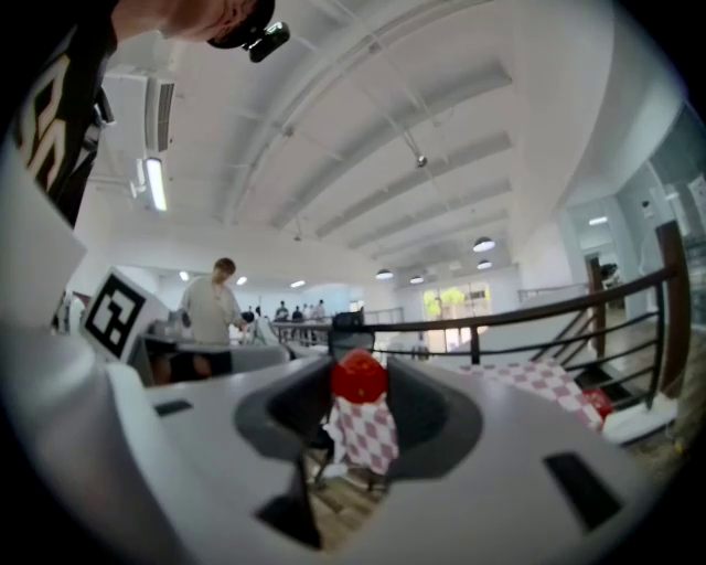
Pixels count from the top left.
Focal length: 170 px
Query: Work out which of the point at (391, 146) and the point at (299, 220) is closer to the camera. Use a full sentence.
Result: Of the point at (391, 146) and the point at (299, 220), nearest the camera position is the point at (391, 146).
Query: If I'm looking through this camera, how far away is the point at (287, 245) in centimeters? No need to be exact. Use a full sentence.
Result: Judging by eye, the point at (287, 245) is 471 centimeters from the camera.
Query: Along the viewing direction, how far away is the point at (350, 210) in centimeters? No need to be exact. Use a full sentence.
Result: In this image, the depth of the point at (350, 210) is roughly 433 centimeters.
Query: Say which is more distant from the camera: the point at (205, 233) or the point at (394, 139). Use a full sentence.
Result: Depth comparison of the point at (205, 233) and the point at (394, 139): the farther is the point at (205, 233).
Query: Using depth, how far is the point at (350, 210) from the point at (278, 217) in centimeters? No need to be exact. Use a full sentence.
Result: Measured point to point, the point at (350, 210) and the point at (278, 217) are 195 centimeters apart.
